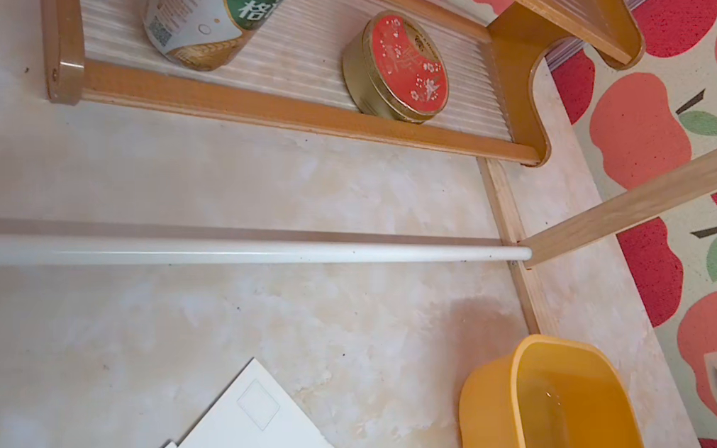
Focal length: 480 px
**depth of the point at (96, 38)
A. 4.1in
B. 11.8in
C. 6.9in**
B

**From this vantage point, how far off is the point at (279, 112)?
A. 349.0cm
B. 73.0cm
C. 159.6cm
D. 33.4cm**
D

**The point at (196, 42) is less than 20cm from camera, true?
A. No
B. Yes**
A

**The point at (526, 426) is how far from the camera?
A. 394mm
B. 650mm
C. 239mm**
A

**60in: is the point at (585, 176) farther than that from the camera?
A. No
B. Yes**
A

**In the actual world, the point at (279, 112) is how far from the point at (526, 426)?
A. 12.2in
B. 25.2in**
A

